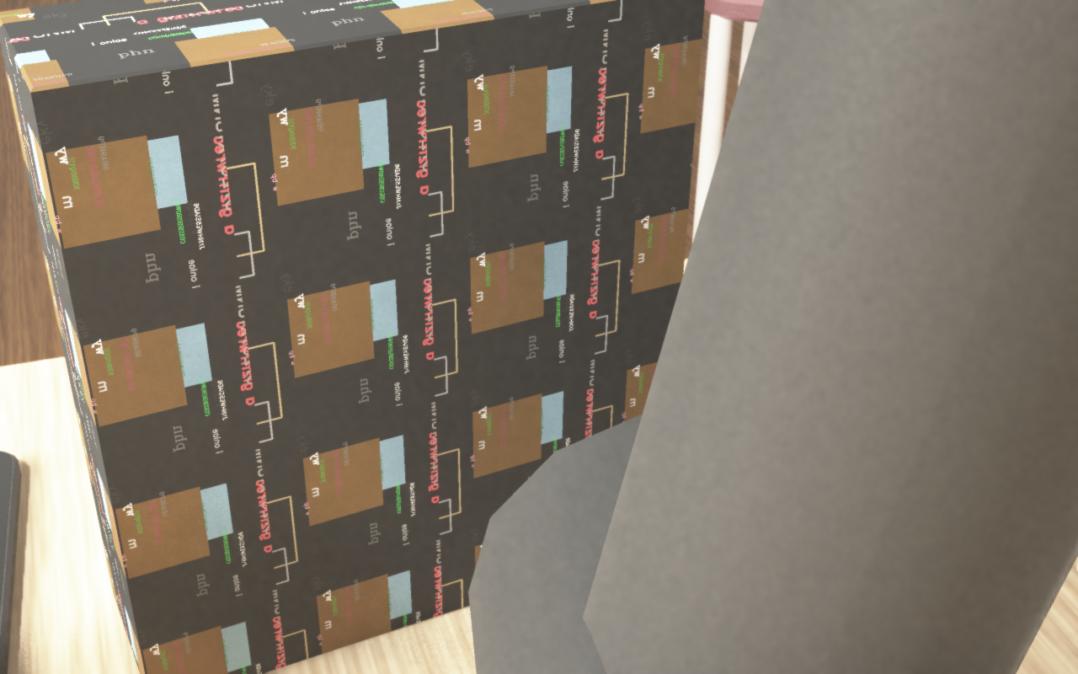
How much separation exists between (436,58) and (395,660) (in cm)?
19.5

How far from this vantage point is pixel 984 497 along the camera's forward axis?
205mm

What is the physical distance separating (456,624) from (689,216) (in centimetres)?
180.7

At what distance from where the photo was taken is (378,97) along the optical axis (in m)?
0.356

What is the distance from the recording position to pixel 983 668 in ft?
0.755

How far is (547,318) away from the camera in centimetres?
41.7

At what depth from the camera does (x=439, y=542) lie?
0.443 m

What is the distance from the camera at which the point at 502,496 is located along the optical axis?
446mm

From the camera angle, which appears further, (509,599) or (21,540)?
(21,540)

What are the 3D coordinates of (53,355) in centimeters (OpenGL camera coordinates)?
(-64.8, -2.4, -186.5)

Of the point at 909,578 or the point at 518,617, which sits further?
the point at 518,617

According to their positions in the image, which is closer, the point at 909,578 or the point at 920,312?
the point at 920,312

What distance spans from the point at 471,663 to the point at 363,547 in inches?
2.06

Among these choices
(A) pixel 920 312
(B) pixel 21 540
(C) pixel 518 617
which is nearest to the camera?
(A) pixel 920 312

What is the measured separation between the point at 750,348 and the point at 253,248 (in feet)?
0.608

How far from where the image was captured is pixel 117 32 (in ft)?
1.135

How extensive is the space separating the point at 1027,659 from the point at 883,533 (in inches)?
10.68

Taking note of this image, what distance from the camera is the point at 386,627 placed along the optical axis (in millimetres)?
452

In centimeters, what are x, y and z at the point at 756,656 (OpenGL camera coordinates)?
(3.6, -5.2, -22.8)

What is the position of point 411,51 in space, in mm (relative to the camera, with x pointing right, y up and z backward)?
(-32, 72, -353)

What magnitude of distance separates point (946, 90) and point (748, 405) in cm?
5.8

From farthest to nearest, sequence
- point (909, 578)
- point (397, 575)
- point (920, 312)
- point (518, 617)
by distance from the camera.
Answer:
point (397, 575) > point (518, 617) > point (909, 578) > point (920, 312)

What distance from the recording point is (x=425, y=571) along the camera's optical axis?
44.7 cm
